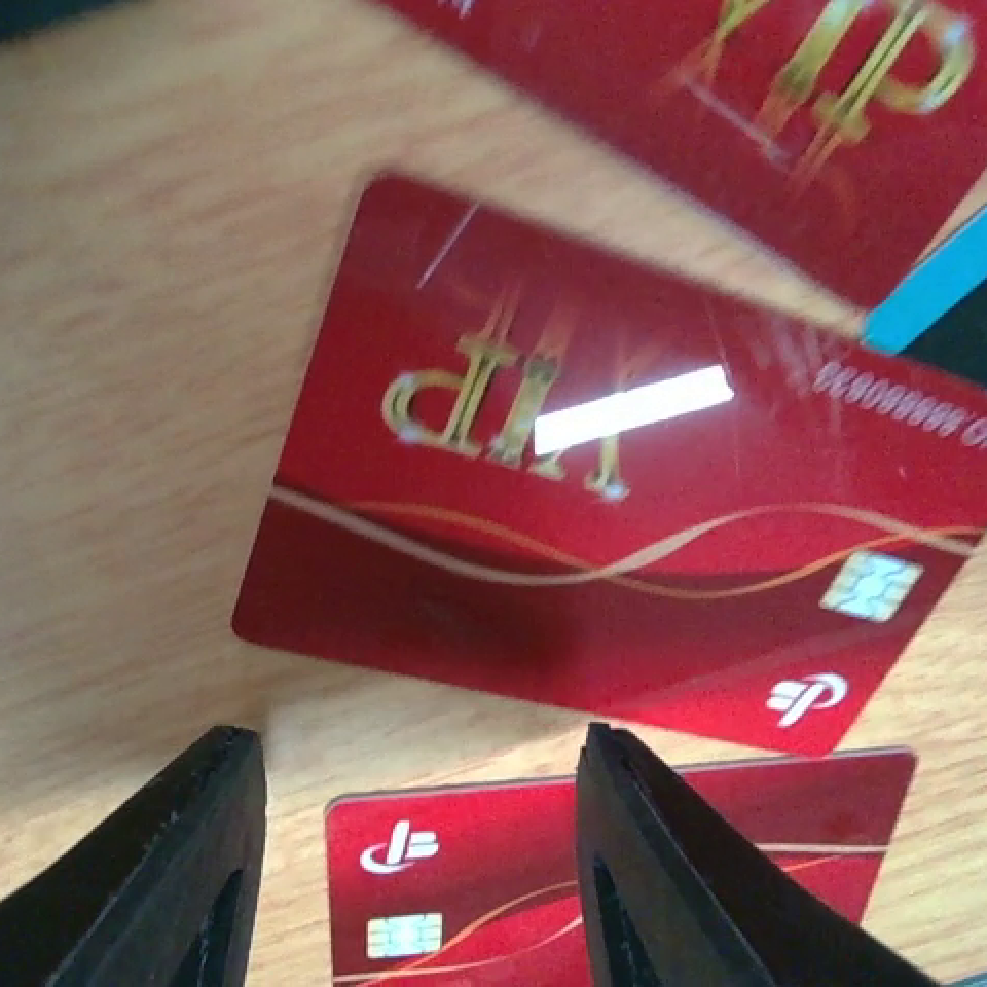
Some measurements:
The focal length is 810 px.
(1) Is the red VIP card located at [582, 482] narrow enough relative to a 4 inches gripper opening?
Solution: Yep
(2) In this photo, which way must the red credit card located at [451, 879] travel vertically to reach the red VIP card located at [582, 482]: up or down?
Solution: Up
